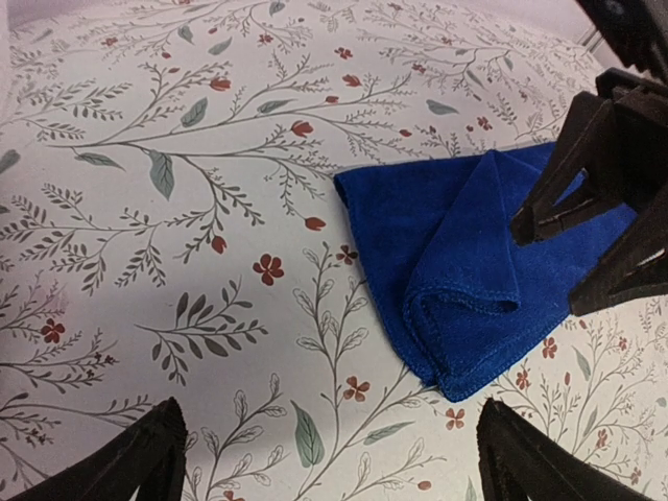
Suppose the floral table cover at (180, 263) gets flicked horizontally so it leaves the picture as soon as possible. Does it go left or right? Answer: Left.
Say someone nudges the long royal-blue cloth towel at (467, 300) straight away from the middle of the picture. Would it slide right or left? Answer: Right.
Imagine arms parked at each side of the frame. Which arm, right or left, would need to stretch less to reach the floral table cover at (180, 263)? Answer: Left.
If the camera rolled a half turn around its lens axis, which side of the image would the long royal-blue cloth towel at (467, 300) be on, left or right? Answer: Left.
